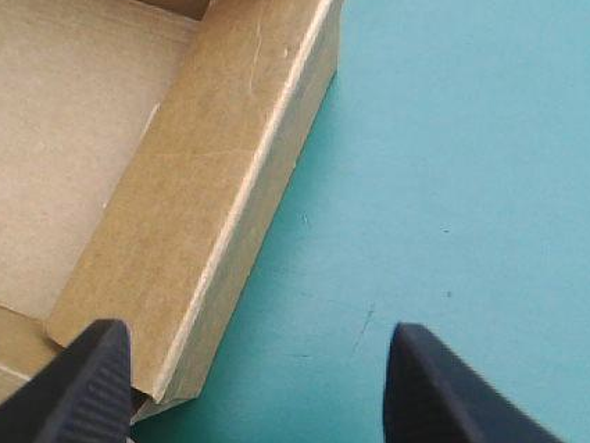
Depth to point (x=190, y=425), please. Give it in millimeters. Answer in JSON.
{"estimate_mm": 309}

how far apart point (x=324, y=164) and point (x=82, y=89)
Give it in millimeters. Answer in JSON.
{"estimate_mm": 133}

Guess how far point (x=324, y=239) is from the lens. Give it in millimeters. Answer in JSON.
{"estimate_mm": 330}

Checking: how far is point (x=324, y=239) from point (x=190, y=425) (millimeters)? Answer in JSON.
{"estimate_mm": 104}

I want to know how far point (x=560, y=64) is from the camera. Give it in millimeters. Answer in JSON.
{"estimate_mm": 352}

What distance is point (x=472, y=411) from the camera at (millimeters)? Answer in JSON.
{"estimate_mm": 92}

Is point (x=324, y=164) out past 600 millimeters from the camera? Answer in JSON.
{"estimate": false}

